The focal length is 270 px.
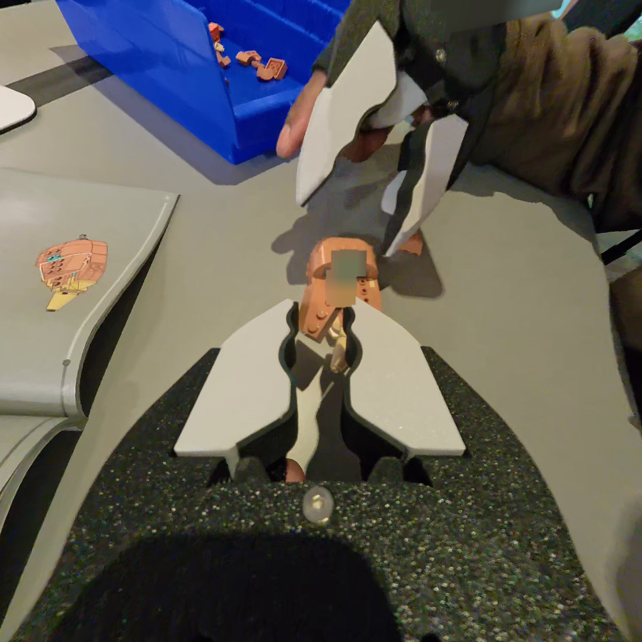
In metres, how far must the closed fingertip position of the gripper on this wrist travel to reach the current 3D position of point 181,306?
0.099

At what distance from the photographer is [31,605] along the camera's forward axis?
0.107 metres

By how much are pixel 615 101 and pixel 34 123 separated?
0.537 metres

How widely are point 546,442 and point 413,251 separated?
168mm

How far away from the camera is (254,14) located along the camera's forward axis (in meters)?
0.344

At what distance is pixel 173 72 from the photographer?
0.727 ft

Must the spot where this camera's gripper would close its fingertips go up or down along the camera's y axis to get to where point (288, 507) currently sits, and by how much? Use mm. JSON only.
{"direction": "down", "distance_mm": 44}

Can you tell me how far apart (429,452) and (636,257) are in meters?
1.920

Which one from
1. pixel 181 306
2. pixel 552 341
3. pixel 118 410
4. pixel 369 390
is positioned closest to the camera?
pixel 369 390

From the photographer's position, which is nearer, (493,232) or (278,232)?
(278,232)

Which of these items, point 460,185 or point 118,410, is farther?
point 460,185

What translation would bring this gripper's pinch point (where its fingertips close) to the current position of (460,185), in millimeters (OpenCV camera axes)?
(162, -147, 166)

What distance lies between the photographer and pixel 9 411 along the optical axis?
0.128 metres

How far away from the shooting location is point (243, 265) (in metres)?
0.205

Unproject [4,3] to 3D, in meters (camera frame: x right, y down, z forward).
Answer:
(-1.220, -1.223, 1.039)

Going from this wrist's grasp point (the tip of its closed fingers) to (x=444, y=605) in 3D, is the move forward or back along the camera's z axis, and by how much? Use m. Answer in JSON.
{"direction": "back", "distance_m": 0.105}

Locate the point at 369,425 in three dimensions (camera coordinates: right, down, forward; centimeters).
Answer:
(1.2, 2.6, 6.8)

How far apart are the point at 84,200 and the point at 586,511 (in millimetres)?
396

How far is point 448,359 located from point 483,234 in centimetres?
15.7

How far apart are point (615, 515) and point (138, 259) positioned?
336mm

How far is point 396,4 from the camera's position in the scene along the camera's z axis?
135 mm

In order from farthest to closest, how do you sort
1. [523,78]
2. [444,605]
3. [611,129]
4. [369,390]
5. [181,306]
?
[611,129] > [523,78] > [181,306] > [369,390] > [444,605]

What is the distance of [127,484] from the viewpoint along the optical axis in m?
0.056

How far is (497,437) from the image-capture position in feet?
0.215

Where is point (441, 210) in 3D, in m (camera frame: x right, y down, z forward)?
(0.125, -0.115, 0.280)

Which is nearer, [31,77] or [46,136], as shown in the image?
[46,136]

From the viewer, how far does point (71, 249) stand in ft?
0.577
